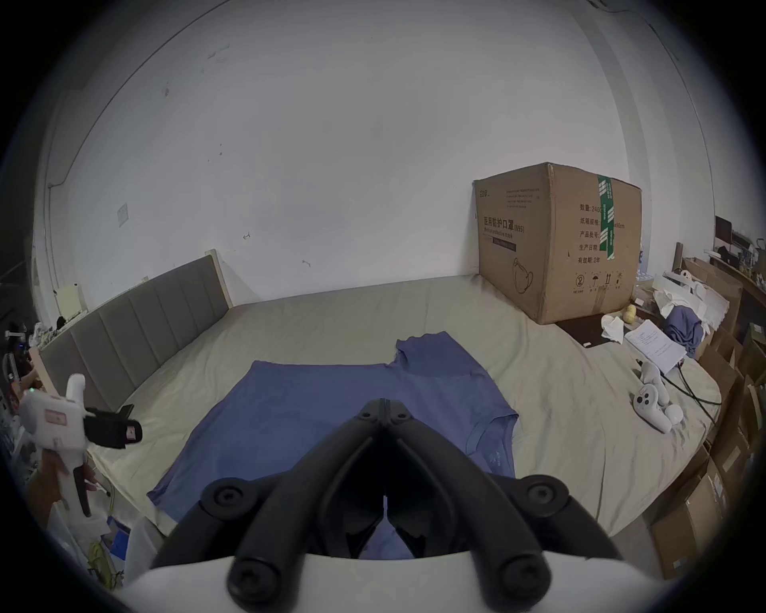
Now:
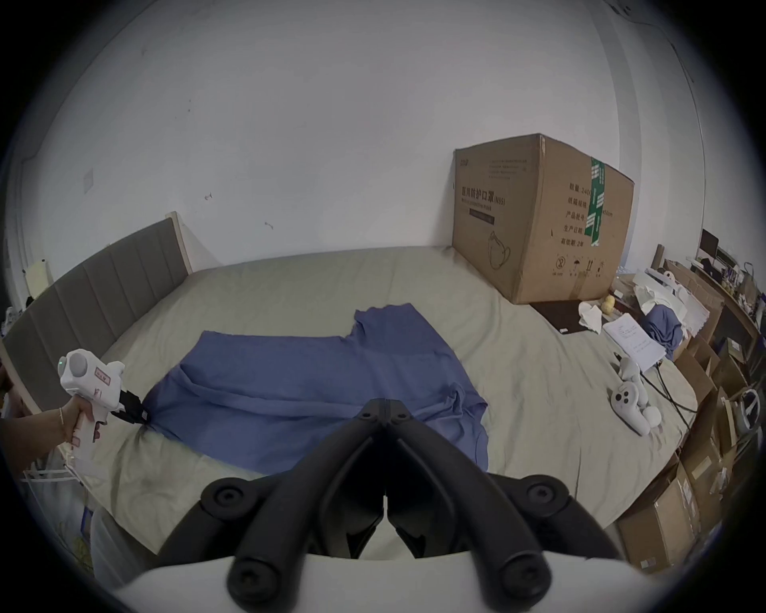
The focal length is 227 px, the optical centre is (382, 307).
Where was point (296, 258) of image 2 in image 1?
[334, 293]
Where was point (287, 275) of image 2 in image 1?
[328, 309]
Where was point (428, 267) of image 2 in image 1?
[459, 297]
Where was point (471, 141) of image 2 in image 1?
[487, 173]
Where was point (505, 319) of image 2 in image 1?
[532, 339]
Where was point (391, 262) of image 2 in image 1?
[424, 293]
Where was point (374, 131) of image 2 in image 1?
[397, 171]
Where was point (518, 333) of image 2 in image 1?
[544, 351]
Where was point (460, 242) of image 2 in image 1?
[487, 269]
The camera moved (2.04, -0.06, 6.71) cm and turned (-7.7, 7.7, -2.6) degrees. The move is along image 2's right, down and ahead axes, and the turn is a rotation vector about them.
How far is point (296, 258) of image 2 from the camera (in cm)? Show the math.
Same point in image 1: (334, 293)
Lens distortion: small
With the camera's turn undone = (334, 293) rotated by (7.7, -7.7, 2.6) degrees = (301, 258)
Parallax in x = 301 - 296 = 5 px, too small to triangulate
Depth ≈ 100.8 cm
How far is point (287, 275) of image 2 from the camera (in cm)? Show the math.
Same point in image 1: (328, 309)
Lens distortion: small
With the camera's turn undone = (328, 309) rotated by (7.7, -7.7, 2.6) degrees = (294, 274)
Parallax in x = 294 - 287 = 7 px, too small to triangulate
Depth ≈ 83.9 cm
